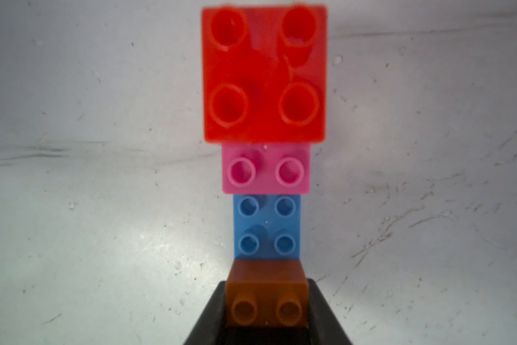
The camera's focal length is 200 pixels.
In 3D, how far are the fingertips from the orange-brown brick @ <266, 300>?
1.9 centimeters
